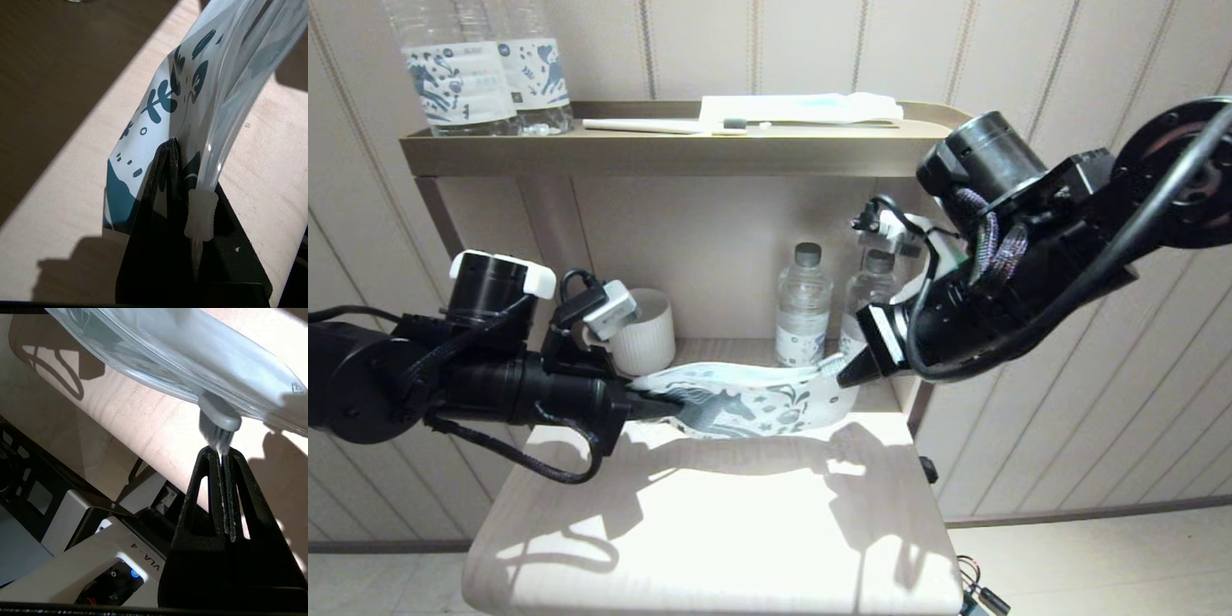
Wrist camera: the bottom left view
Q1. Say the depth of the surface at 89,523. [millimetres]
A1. about 510 mm

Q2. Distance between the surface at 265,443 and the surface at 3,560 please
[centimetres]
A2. about 125.2 cm

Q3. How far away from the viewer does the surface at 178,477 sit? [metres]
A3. about 0.299 m

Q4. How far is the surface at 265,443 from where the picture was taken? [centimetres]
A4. about 24.5 cm

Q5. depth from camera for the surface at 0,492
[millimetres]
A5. about 594 mm

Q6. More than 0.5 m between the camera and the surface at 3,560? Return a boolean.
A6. true

